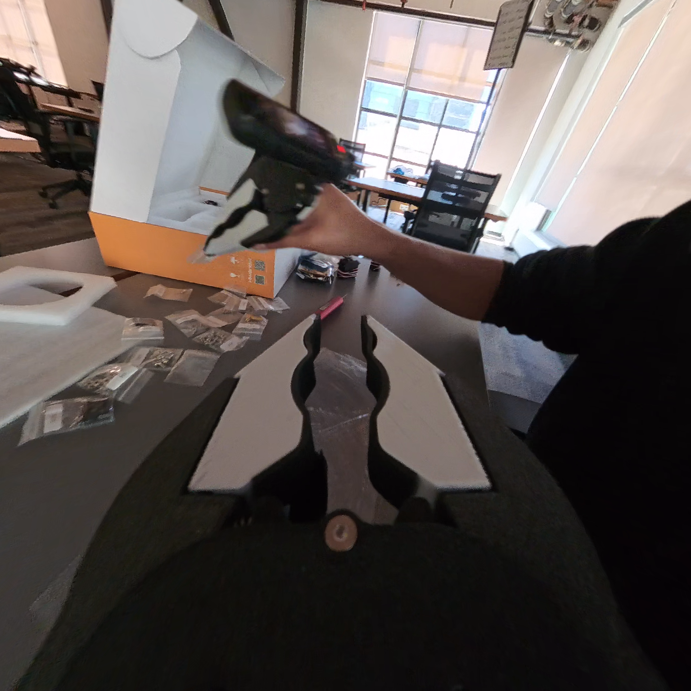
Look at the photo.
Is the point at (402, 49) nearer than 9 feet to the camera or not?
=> nope
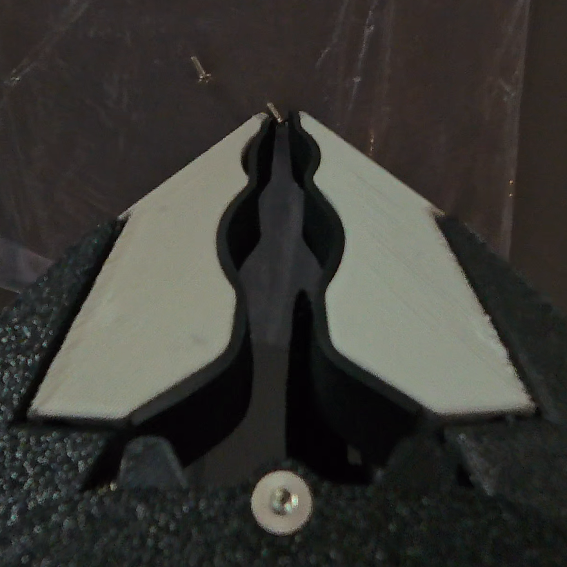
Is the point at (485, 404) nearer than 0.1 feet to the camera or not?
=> nope
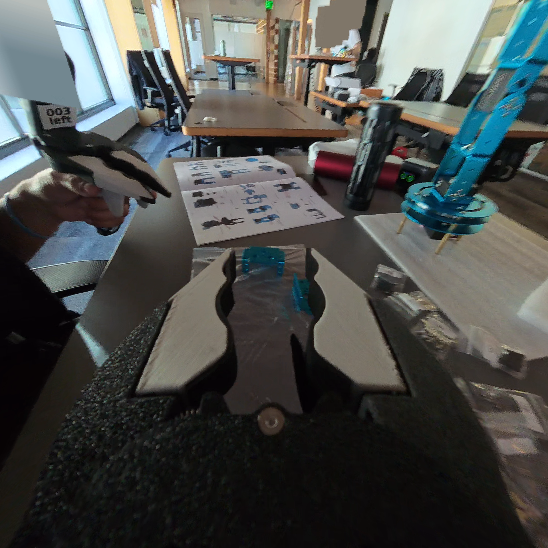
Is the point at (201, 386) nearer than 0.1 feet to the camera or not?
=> nope
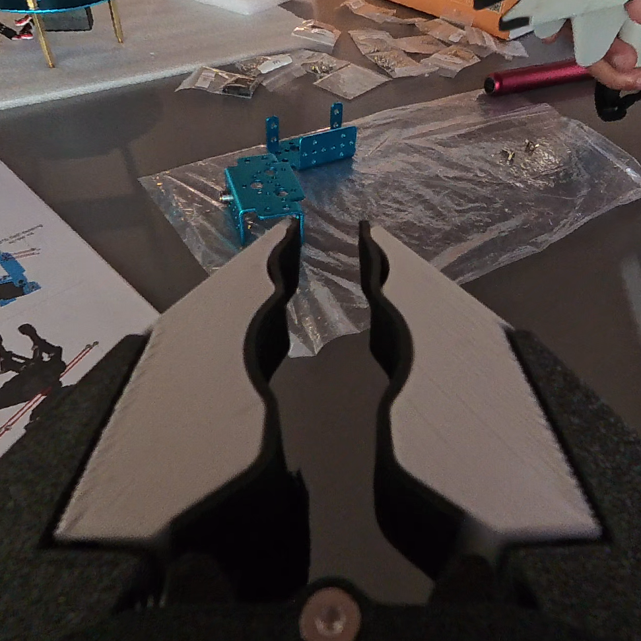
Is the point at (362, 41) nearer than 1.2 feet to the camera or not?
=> nope
